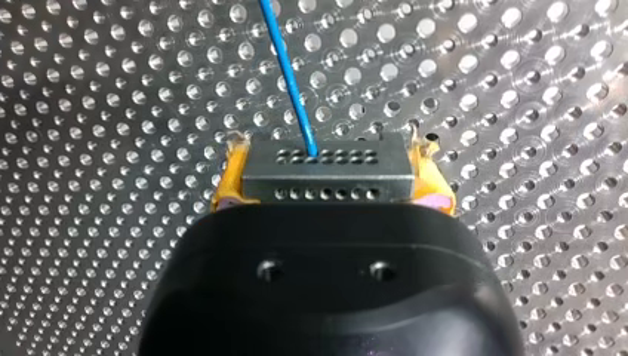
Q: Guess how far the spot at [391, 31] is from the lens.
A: The camera is 9 inches from the spot at [391, 31].
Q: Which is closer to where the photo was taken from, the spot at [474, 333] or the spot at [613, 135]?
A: The spot at [474, 333] is closest.
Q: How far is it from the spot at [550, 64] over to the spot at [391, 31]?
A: That's roughly 3 inches.
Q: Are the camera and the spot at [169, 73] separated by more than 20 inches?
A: No
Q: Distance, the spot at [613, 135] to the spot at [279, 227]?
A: Approximately 9 inches.
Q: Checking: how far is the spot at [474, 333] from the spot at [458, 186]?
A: roughly 8 inches
